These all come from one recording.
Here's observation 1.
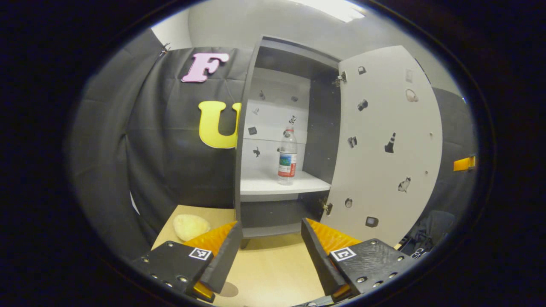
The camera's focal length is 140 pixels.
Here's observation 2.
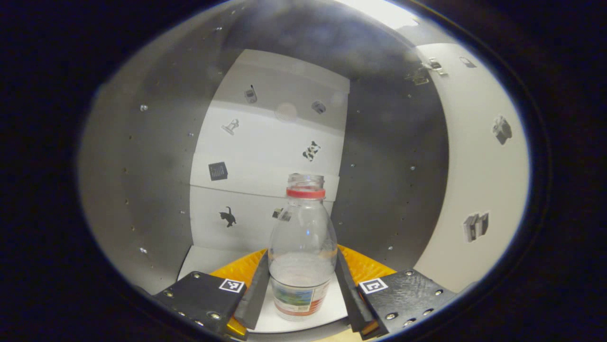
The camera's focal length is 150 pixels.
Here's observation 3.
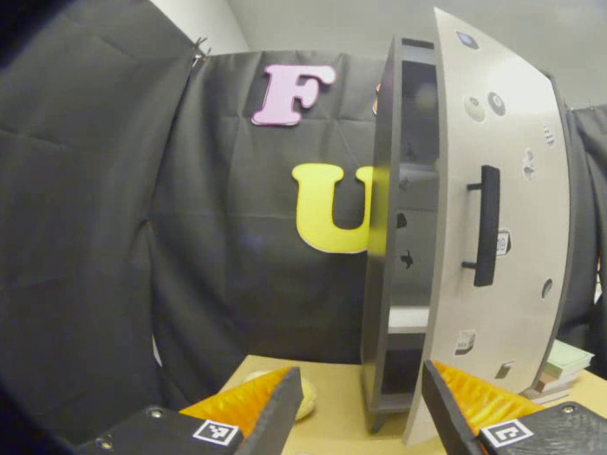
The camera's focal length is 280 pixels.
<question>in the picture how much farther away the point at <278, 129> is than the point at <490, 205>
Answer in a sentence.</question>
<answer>How much farther the point at <278, 129> is than the point at <490, 205> from the camera: 65.3 cm.</answer>
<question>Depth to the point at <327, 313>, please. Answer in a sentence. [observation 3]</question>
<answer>The range from the camera to the point at <327, 313> is 85.3 cm.</answer>
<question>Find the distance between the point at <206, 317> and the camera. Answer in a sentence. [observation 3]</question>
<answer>The photo places the point at <206, 317> at a depth of 88.8 cm.</answer>
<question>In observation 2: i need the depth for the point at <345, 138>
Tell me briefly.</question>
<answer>The point at <345, 138> sits 40.7 cm from the camera.</answer>
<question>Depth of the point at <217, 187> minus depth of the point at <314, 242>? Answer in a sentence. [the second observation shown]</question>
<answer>Relative to the camera, the point at <217, 187> is deeper than the point at <314, 242> by 19.4 cm.</answer>
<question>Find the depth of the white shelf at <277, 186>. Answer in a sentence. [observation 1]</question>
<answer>The estimated depth of the white shelf at <277, 186> from the camera is 47.0 cm.</answer>
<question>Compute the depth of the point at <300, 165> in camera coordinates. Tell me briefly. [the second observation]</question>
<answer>The point at <300, 165> sits 36.4 cm from the camera.</answer>
